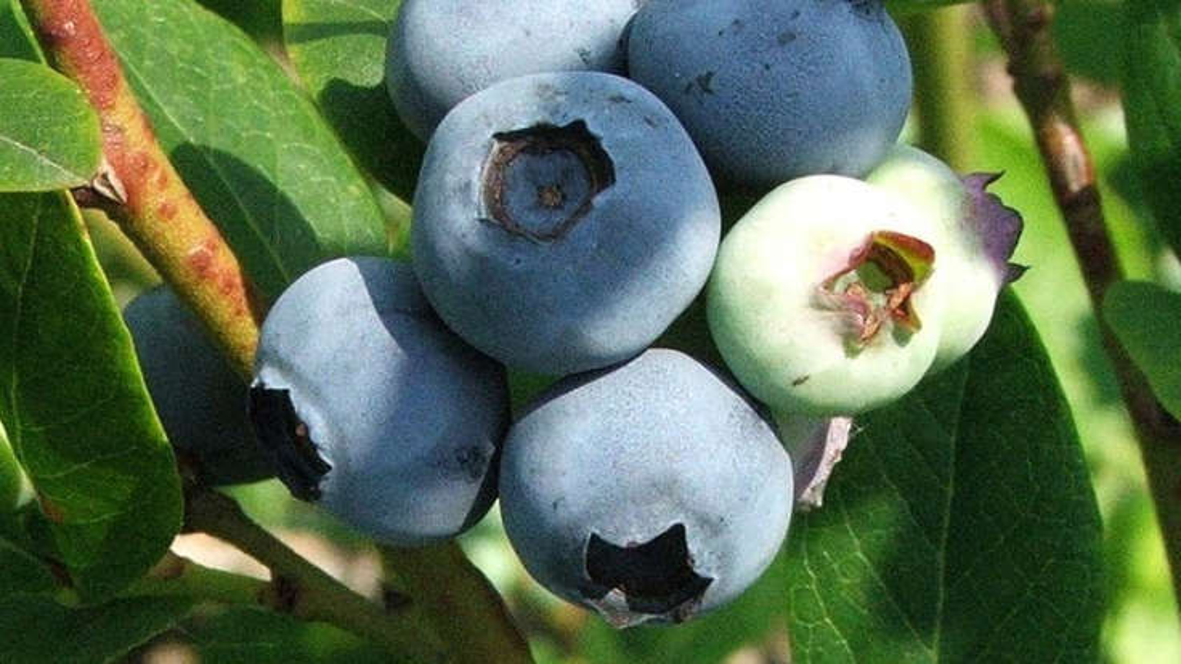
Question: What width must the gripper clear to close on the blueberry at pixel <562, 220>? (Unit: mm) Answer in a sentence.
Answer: Width-wise, the blueberry at pixel <562, 220> comes in at 16 mm.

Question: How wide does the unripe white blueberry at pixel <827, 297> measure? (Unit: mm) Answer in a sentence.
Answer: A gripper closing on the unripe white blueberry at pixel <827, 297> needs an opening of about 12 mm.

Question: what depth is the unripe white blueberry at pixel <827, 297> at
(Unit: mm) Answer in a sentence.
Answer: The picture puts the unripe white blueberry at pixel <827, 297> at a depth of 159 mm.

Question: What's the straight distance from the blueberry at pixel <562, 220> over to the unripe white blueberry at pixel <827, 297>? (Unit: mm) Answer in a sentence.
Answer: The distance from the blueberry at pixel <562, 220> to the unripe white blueberry at pixel <827, 297> is 14 mm.

